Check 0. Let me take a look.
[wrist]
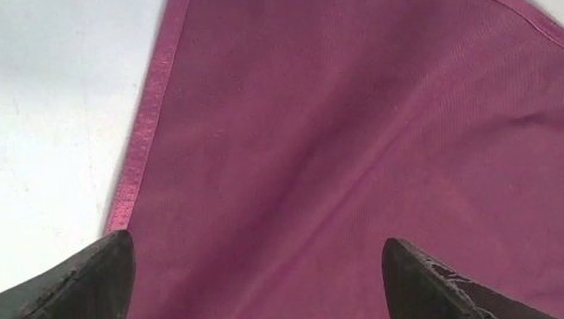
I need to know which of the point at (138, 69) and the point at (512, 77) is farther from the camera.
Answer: The point at (512, 77)
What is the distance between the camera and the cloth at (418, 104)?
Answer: 24.1 centimetres
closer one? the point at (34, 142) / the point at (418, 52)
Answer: The point at (34, 142)
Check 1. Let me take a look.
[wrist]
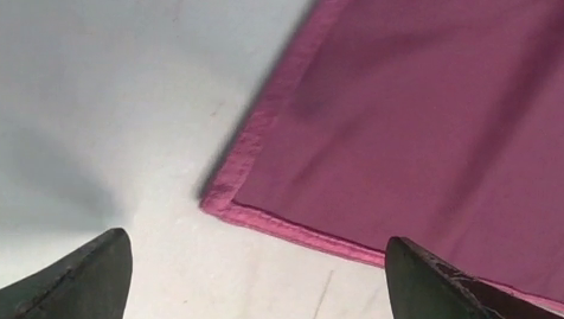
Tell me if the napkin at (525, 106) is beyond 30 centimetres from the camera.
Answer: No
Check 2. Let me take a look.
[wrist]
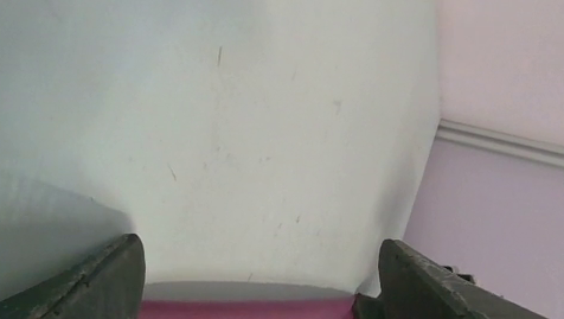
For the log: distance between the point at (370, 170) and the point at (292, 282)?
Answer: 15.9 centimetres
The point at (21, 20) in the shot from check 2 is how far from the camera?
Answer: 9.7 centimetres
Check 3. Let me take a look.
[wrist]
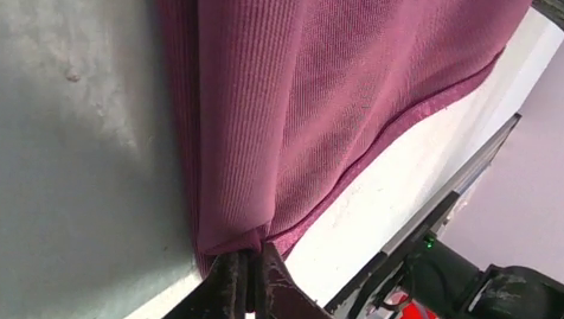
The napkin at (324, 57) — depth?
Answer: 12.4 centimetres
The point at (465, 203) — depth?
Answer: 74.5 centimetres
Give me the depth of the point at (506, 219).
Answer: 78.1 centimetres
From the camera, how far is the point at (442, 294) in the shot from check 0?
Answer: 10.0 centimetres
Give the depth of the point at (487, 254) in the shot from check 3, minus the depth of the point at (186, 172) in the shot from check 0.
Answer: 61.5 centimetres
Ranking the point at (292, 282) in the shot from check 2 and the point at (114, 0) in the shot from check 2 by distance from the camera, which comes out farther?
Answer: The point at (292, 282) in the shot from check 2
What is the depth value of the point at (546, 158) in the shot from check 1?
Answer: 23.8 centimetres
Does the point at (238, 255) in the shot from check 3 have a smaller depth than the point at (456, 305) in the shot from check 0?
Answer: No
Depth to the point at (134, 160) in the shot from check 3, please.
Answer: 9.0 centimetres
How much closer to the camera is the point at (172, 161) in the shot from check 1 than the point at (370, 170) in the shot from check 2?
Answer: 28.7 centimetres
